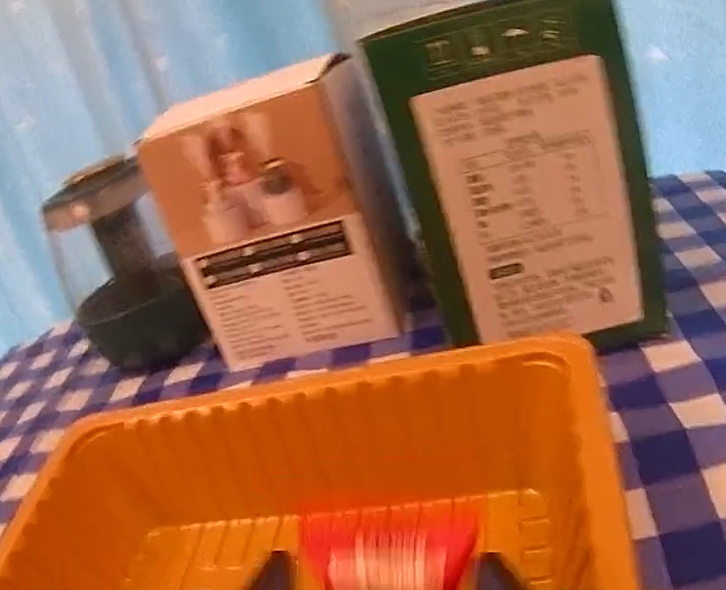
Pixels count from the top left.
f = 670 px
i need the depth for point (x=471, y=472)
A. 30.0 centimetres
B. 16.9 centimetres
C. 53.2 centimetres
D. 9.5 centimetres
A.
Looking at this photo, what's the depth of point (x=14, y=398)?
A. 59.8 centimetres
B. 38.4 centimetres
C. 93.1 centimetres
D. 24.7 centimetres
A.
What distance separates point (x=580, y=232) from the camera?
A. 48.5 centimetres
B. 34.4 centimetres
B.
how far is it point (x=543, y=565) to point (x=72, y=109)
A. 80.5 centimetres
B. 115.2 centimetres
A.
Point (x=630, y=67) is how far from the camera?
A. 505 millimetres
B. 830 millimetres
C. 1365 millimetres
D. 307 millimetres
D.
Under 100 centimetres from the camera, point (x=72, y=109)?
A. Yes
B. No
A.
